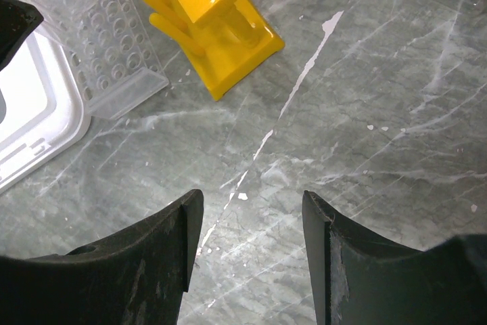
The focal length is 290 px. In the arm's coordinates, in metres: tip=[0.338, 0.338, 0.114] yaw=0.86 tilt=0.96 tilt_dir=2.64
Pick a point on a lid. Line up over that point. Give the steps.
Lid: at (30, 121)
Going straight down, the gripper lands at: (292, 190)
Offset right in the picture ≈ -0.285 m
Offset up in the picture ≈ 0.071 m
Picture right, in the arm's axes = (cos(yaw), sin(yaw)) = (cos(0.86), sin(0.86)) = (0.652, 0.758)
Picture up, in the arm's axes = (-sin(yaw), cos(yaw)) = (-0.758, 0.652)
Move = offset right × picture right + offset up × picture up = -0.285 × (0.652, 0.758) + 0.071 × (-0.758, 0.652) = (-0.240, -0.170) m
Goal = tip + move = (0.338, 0.338) + (-0.240, -0.170) = (0.098, 0.168) m
Distance to move = √((-0.240)² + (-0.170)²) = 0.294 m
Lined up before the move (within 0.02 m)? 0.294 ≥ 0.02, so no
